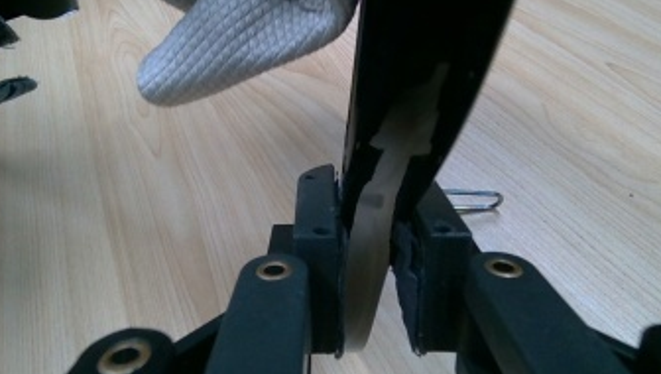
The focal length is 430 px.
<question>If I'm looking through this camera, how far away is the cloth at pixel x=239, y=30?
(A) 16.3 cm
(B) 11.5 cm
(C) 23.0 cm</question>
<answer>B</answer>
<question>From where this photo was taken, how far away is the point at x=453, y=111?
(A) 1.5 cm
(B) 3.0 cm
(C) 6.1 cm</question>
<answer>C</answer>
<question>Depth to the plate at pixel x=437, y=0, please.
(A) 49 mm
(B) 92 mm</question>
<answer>A</answer>
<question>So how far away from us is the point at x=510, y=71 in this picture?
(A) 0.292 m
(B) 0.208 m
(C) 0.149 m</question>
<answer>A</answer>
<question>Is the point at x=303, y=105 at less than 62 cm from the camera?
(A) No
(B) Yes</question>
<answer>B</answer>
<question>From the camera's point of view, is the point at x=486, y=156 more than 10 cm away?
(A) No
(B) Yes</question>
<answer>B</answer>
